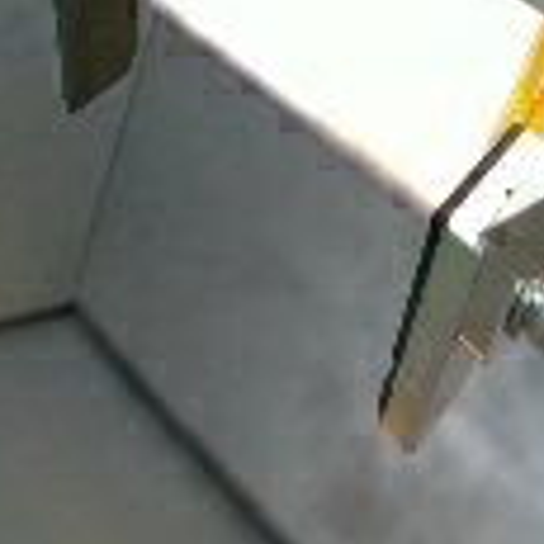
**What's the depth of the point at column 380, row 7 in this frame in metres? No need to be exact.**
0.67

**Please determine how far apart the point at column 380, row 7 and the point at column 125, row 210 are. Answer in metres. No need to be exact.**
0.26

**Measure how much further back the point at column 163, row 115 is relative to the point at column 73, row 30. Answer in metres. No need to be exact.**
0.46

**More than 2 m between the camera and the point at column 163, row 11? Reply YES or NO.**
NO.

